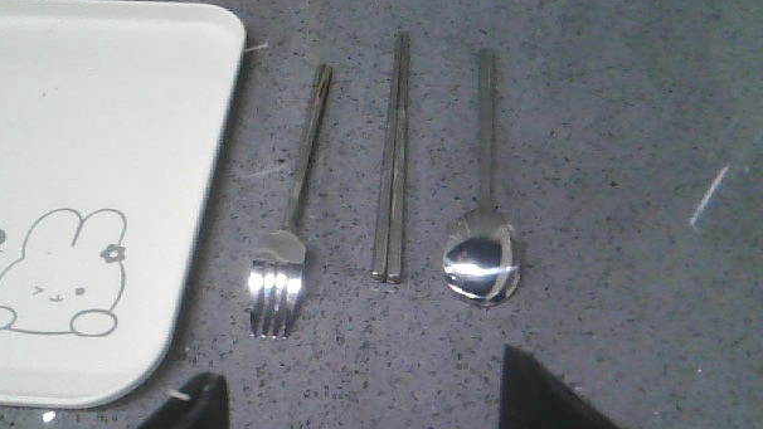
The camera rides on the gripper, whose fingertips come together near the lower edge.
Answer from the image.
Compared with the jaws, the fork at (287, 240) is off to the left.
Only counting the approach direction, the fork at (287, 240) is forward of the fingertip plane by 7.3 inches.
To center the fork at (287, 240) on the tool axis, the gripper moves 1.5 inches left and 1.3 inches down.
